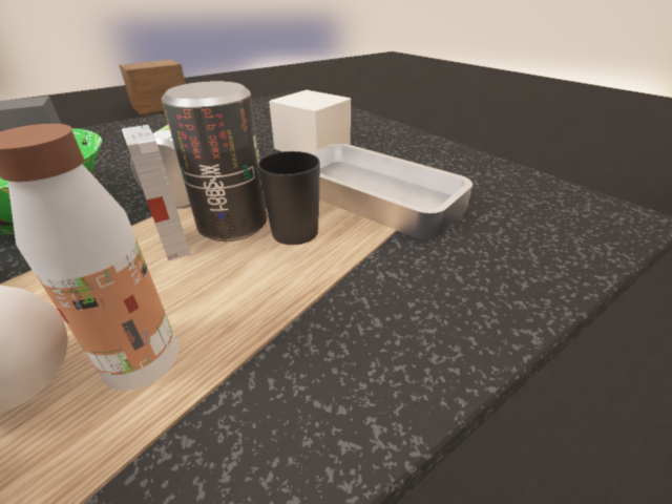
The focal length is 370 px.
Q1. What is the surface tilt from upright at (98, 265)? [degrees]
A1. 0

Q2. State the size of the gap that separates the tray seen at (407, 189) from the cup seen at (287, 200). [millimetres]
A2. 38

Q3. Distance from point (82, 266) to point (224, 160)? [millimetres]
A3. 148

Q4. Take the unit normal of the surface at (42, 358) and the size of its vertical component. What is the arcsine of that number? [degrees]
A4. 0

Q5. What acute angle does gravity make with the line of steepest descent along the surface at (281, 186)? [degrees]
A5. 2

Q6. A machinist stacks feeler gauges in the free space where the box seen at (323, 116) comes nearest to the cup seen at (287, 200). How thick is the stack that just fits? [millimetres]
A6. 140

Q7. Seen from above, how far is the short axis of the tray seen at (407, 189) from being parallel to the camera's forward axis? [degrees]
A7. 39

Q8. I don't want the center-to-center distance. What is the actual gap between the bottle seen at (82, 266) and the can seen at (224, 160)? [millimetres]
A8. 103

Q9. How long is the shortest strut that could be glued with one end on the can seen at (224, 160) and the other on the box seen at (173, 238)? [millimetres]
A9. 13

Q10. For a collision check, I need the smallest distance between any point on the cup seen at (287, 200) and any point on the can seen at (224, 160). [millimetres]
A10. 4

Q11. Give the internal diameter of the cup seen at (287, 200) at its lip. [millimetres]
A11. 49

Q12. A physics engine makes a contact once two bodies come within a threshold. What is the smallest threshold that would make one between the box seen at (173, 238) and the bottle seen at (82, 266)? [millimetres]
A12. 78

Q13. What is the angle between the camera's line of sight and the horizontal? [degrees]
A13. 36

